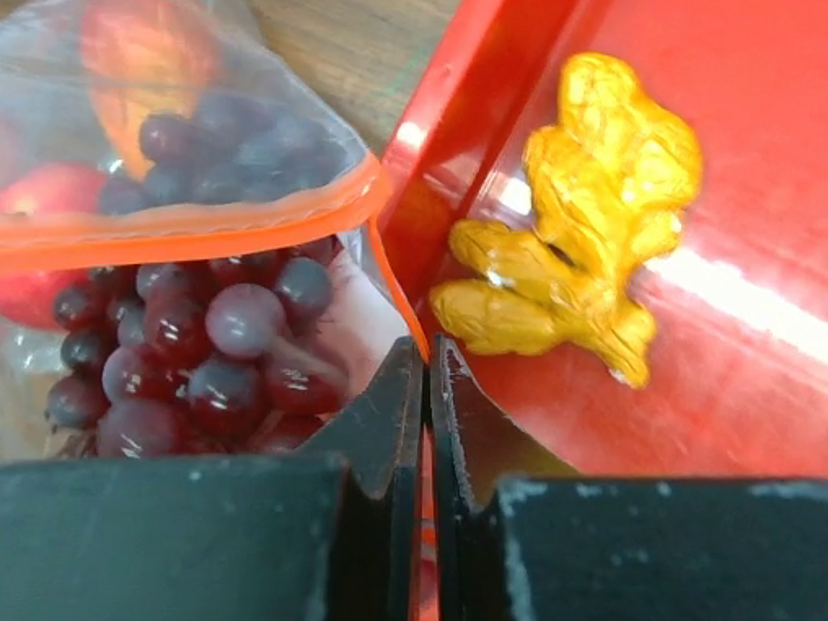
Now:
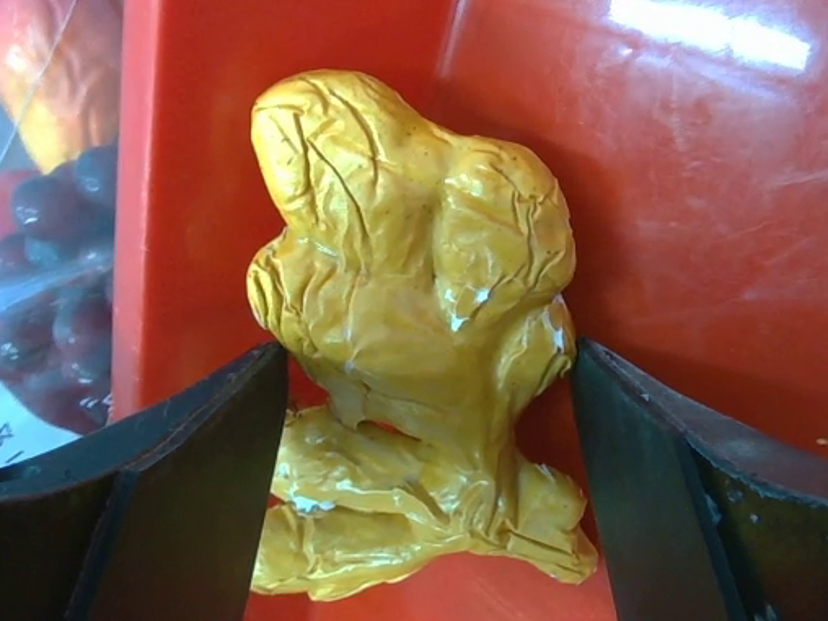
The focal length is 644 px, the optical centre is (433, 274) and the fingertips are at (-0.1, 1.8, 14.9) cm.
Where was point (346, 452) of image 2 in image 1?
[534, 255]
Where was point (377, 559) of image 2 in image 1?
[527, 324]
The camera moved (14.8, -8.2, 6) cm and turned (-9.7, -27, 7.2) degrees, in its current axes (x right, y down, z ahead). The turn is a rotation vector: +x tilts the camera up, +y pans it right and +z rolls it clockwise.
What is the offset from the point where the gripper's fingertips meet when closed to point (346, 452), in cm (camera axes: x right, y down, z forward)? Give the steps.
Match in image 1: (534, 255)
Lens distortion: small
With the camera's turn undone = (534, 255) rotated by (9.7, 27, -7.2) degrees = (894, 87)
Shift in x = 894 - 346 = 548 px
Pixels from centre = 894 - 433 = 461 px
Depth = (focal length × move right - pixels from centre × move ahead) / shift = (644 × 14.8 - 461 × 6) / 548 = (9531.2 - 2766) / 548 = 6765.2 / 548 = 12.3 cm
Right of the camera = (x - centre x) × depth / focal length = (346 - 433) × 12.3 / 644 = -1.7 cm
Down from the camera = (y - centre y) × depth / focal length = (452 - 274) × 12.3 / 644 = 3.4 cm
From the fingertips = (right, down, depth) - fingertips = (-1.7, 3.4, 12.3) - (-0.1, 1.8, 14.9) = (-1.6, 1.6, -2.6) cm
Between the fingers? maybe
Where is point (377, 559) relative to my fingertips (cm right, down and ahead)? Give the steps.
Match in image 1: (527, 324)
Lens distortion: small
With the camera's turn undone = (527, 324) rotated by (9.7, 27, -7.2) degrees = (889, 175)
Shift in x = 889 - 377 = 512 px
Pixels from centre = 889 - 433 = 456 px
Depth = (focal length × move right - pixels from centre × move ahead) / shift = (644 × 14.8 - 456 × 6) / 512 = (9531.2 - 2736) / 512 = 6795.2 / 512 = 13.3 cm
Right of the camera = (x - centre x) × depth / focal length = (377 - 433) × 13.3 / 644 = -1.2 cm
Down from the camera = (y - centre y) × depth / focal length = (559 - 274) × 13.3 / 644 = 5.9 cm
From the fingertips = (right, down, depth) - fingertips = (-1.2, 5.9, 13.3) - (-0.1, 1.8, 14.9) = (-1.1, 4.1, -1.6) cm
Between the fingers? maybe
